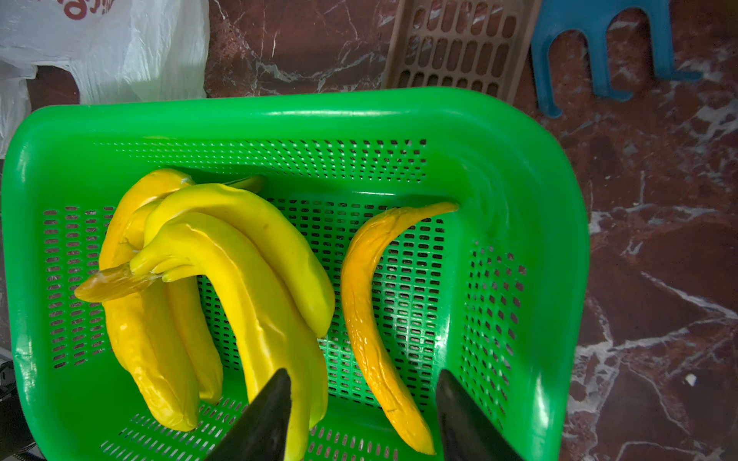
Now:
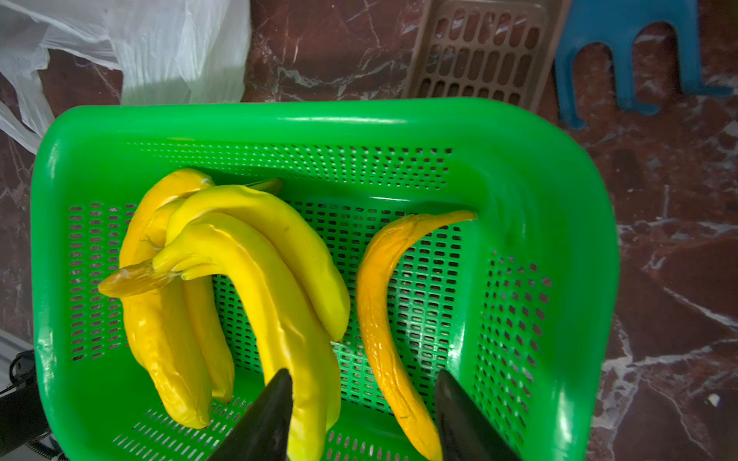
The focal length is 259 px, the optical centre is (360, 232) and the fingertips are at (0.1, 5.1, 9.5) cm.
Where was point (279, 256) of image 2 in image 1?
[260, 254]
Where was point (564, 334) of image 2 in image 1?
[537, 322]
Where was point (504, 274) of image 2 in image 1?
[485, 264]
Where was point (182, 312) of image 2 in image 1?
[165, 315]
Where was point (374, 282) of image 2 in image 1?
[358, 277]
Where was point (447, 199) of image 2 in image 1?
[430, 192]
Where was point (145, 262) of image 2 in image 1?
[123, 265]
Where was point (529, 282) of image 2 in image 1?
[507, 272]
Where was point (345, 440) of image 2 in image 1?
[336, 435]
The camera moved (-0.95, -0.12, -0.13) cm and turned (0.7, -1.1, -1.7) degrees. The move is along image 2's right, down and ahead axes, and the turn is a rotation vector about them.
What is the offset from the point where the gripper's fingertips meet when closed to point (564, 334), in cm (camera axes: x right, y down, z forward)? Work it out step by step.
Match in image 1: (537, 322)
Lens distortion: small
With the camera's turn undone = (537, 322) rotated by (-0.7, 1.1, 1.7) degrees = (542, 332)
Disparity in x = 542 - 564 = -22 px
Pixels from centre = 542 - 360 = 182 px
Depth = (focal length * move right - pixels from centre * move ahead) / disparity = (259 * (-0.95) - 182 * (-0.13)) / (-22) = (-246.05 - (-23.66)) / (-22) = -222.39 / (-22) = 10.1 cm
Right of the camera: about 8.0 cm
Down from the camera: about 3.7 cm
Offset = (right, down, depth) - fingertips = (8.0, 3.7, 10.1) - (0.1, 5.1, 9.5) = (7.9, -1.4, 0.6) cm
Would closing now pinch that exact spot? no
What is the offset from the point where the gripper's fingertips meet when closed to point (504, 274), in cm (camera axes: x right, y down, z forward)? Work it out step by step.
Match in image 1: (485, 264)
Lens distortion: small
With the camera's turn undone = (485, 264) rotated by (-0.7, 1.1, 1.7) degrees = (490, 271)
Disparity in x = 490 - 504 = -14 px
Pixels from centre = 490 - 360 = 130 px
Depth = (focal length * move right - pixels from centre * move ahead) / disparity = (259 * (-0.95) - 130 * (-0.13)) / (-14) = (-246.05 - (-16.9)) / (-14) = -229.15 / (-14) = 16.4 cm
Right of the camera: about 9.2 cm
Down from the camera: about 2.5 cm
Offset = (right, down, depth) - fingertips = (9.2, 2.5, 16.4) - (0.1, 5.1, 9.5) = (9.1, -2.6, 6.9) cm
Would closing now pinch that exact spot? no
